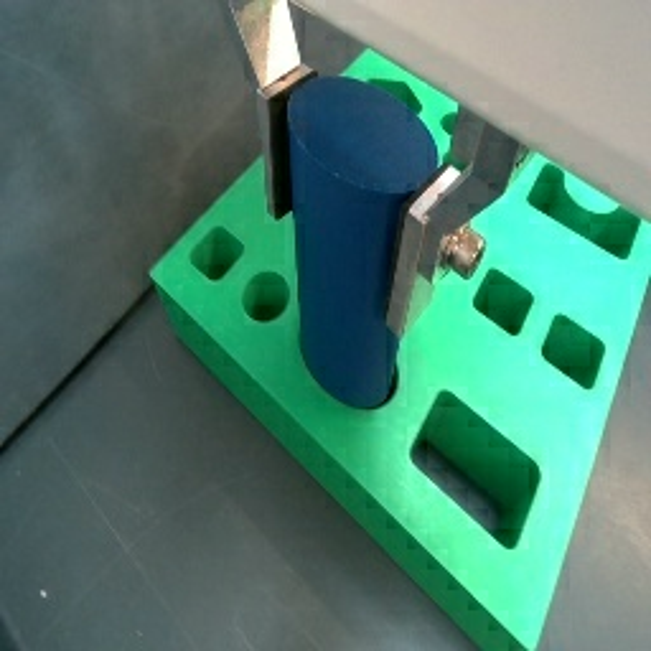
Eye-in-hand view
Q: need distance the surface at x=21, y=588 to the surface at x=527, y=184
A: approx. 33.9cm
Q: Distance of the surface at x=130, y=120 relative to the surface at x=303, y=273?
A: approx. 18.5cm
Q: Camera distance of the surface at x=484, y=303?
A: approx. 24.5cm
